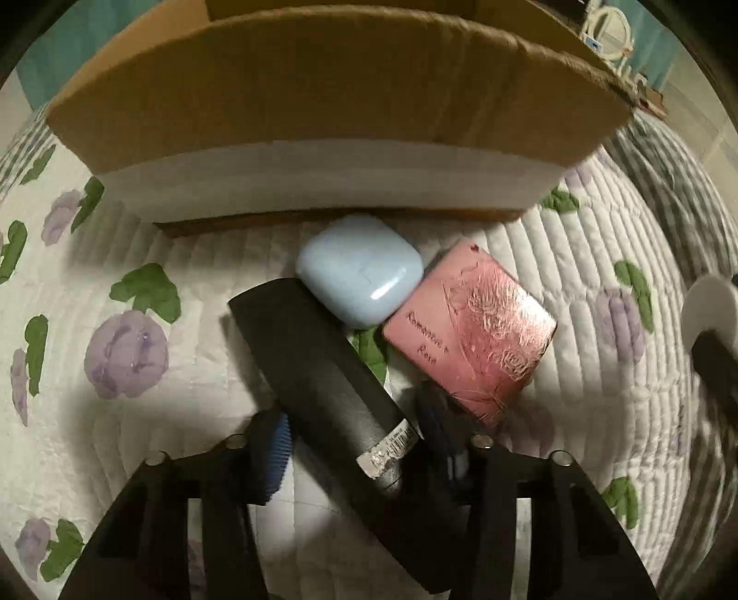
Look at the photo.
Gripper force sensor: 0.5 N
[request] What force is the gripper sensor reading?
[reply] 0.5 N
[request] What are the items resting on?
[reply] A white quilt with a floral pattern
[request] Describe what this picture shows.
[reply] A black gripper reaches over a long black case, with a rounded pale blue case and a square pink case beside it, in front of an open cardboard box on a floral quilt.
[request] How far should the jaws open to grab the pale blue earbud case @ (360, 270) in centimetres?
[reply] about 4.7 centimetres
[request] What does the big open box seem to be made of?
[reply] Cardboard
